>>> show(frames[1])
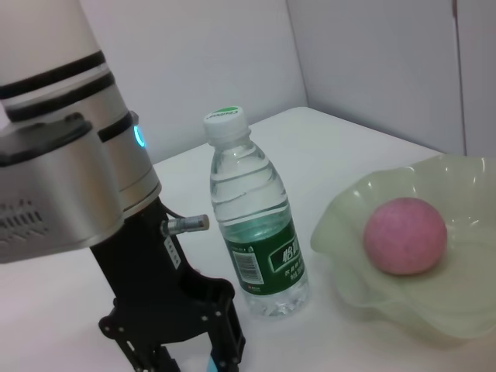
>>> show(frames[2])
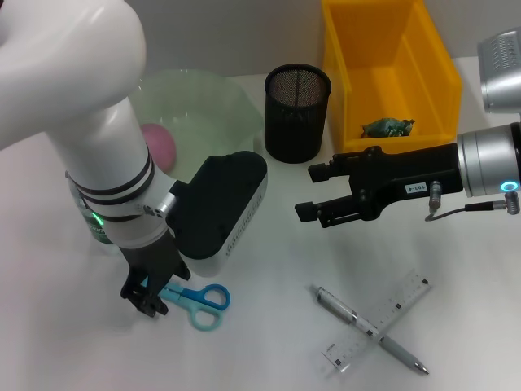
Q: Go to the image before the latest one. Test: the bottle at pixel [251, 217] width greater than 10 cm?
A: no
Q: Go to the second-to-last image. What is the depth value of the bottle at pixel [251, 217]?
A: 35.7 cm
